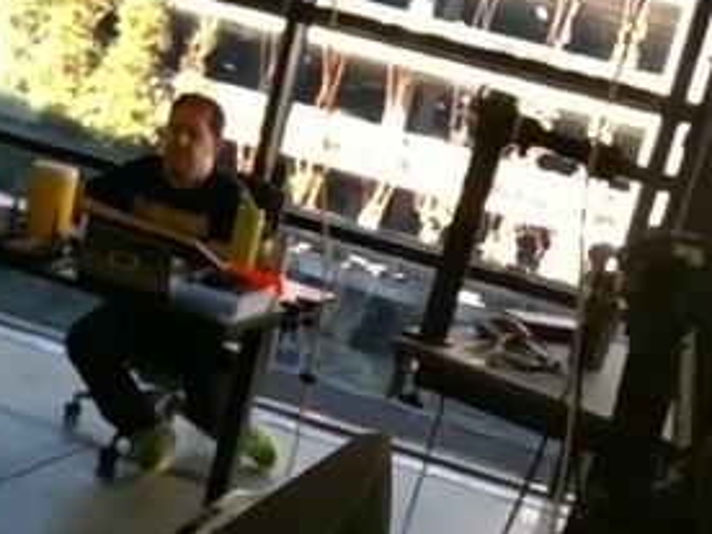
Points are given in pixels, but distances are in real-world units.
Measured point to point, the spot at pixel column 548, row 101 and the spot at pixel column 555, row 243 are 0.59 m apart.
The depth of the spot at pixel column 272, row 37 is 3.64 m.
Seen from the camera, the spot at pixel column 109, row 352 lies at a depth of 2.82 m.
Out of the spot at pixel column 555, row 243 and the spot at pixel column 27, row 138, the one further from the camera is the spot at pixel column 27, row 138.
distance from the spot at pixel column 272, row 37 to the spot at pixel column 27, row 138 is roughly 1.21 m
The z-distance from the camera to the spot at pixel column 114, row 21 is 3.83 m.
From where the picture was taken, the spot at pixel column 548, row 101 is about 3.36 m away.
